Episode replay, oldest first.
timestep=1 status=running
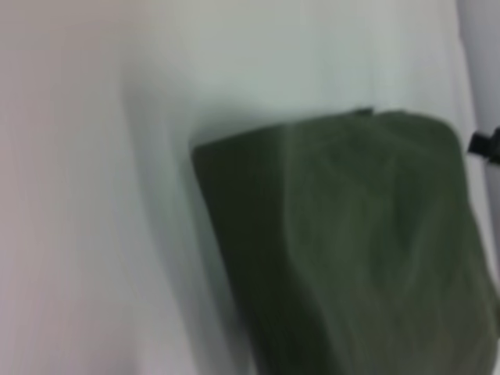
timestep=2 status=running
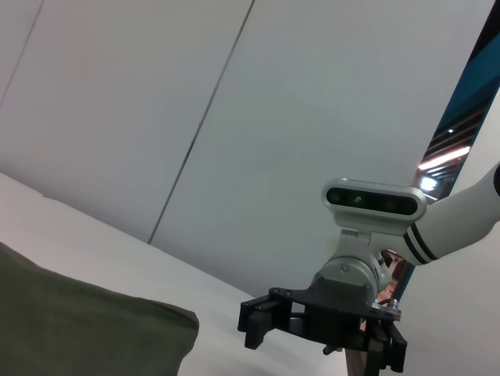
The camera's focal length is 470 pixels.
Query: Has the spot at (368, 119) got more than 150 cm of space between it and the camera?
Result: nope
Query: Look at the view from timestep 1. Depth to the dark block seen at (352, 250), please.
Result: 25.4 cm
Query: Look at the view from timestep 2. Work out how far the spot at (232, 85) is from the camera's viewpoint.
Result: 84.3 cm
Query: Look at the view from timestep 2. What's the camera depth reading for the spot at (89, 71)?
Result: 87.3 cm
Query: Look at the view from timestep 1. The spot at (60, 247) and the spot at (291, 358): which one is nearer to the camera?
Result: the spot at (60, 247)
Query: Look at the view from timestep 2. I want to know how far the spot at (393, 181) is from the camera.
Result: 81.3 cm
